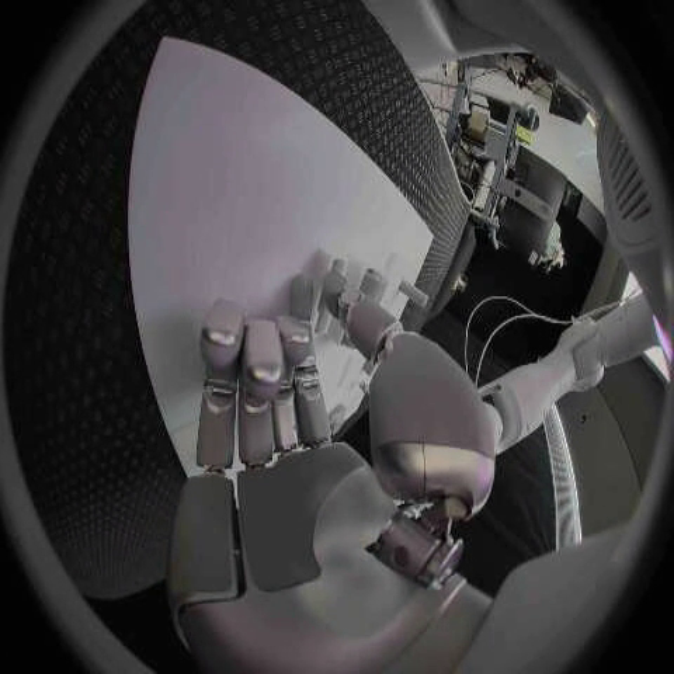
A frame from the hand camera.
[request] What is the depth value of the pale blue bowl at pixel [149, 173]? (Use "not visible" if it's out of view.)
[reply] not visible
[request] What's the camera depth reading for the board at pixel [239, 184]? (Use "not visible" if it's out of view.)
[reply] 69mm.
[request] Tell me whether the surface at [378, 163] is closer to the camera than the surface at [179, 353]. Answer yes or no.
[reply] No.
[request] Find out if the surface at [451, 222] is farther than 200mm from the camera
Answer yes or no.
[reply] Yes.
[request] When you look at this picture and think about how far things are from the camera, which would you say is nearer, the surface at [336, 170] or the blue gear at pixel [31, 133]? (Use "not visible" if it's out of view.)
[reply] not visible
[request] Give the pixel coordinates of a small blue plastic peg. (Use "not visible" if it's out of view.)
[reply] not visible
